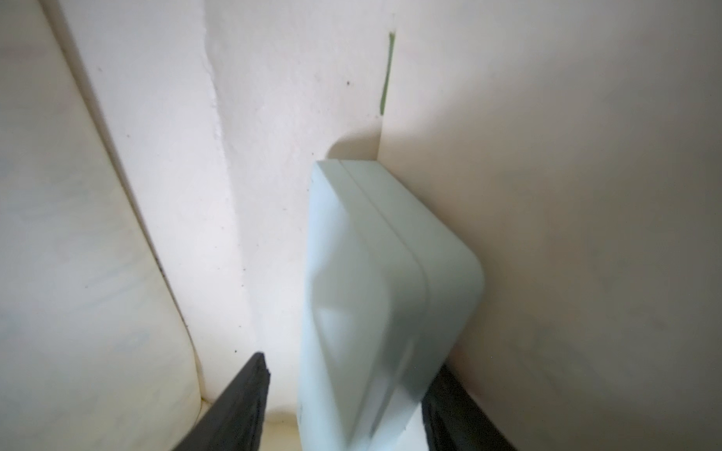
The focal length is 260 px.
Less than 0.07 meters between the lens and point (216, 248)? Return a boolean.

False

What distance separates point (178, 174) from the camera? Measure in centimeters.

12.9 centimeters.

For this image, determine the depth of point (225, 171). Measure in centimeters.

12.3 centimeters.

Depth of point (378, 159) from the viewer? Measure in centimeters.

11.1 centimeters.

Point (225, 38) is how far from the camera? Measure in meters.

0.093 meters.

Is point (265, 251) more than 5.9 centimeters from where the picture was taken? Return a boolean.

True

